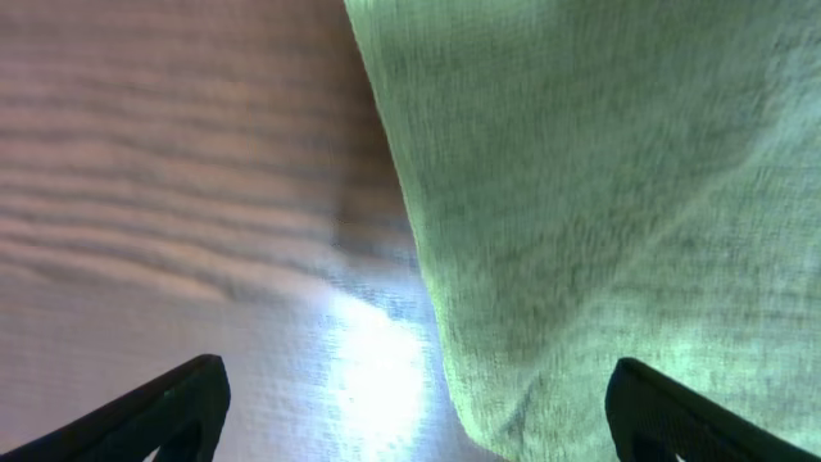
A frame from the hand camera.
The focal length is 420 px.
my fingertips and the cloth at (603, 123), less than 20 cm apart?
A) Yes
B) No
A
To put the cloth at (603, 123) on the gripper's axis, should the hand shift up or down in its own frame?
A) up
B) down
A
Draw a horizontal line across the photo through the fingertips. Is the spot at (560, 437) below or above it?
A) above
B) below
B
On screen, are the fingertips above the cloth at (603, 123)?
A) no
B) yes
A
